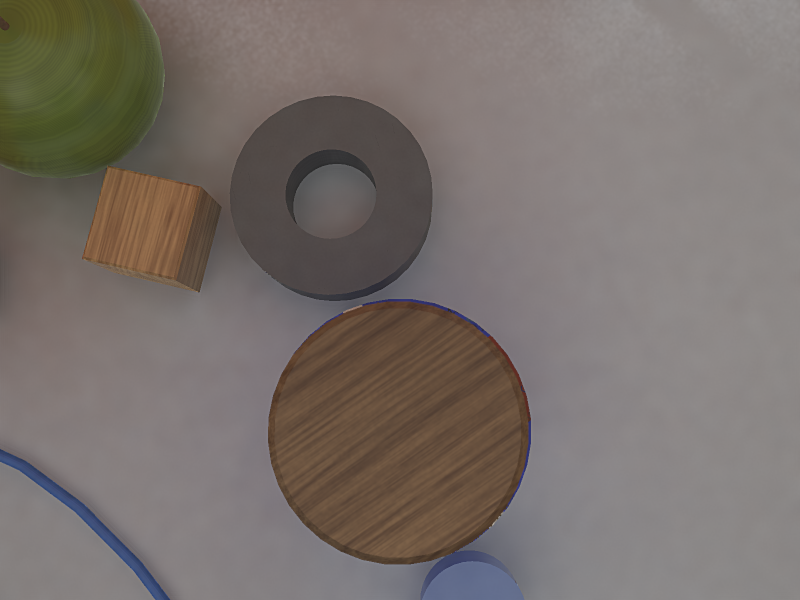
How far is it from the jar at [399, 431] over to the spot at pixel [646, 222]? 6.0 inches
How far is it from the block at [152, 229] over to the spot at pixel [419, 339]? 4.8 inches
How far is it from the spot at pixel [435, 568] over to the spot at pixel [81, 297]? 6.4 inches
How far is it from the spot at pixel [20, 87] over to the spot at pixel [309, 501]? 6.2 inches
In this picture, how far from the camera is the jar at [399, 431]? 8.6 inches
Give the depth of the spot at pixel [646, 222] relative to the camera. 12.9 inches
